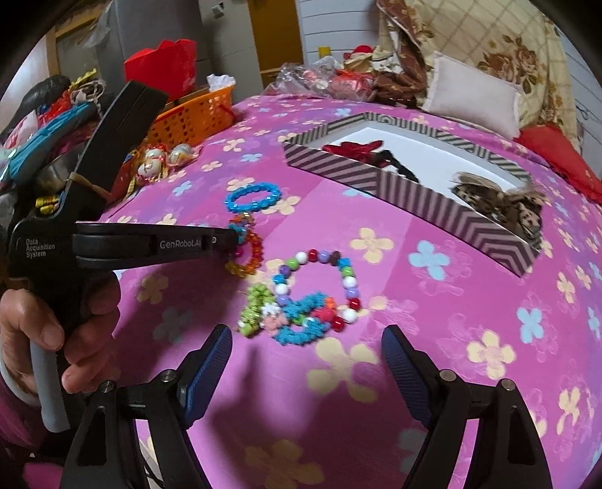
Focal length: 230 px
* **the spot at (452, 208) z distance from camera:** 6.8 inches
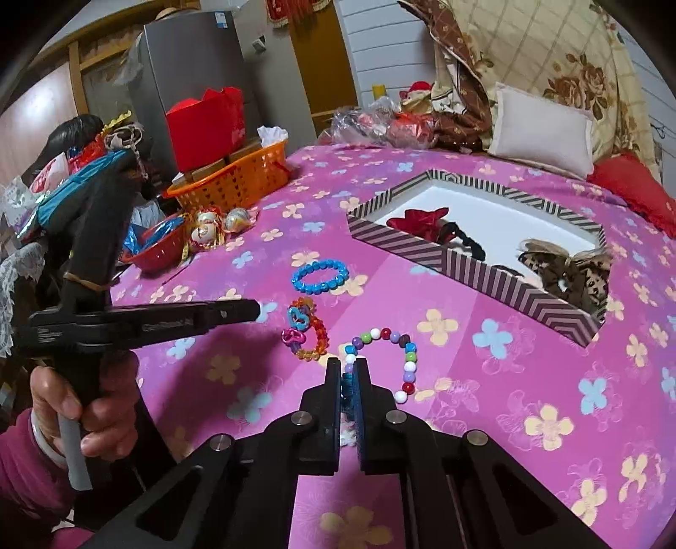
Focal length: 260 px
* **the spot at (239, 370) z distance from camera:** 9.1 inches
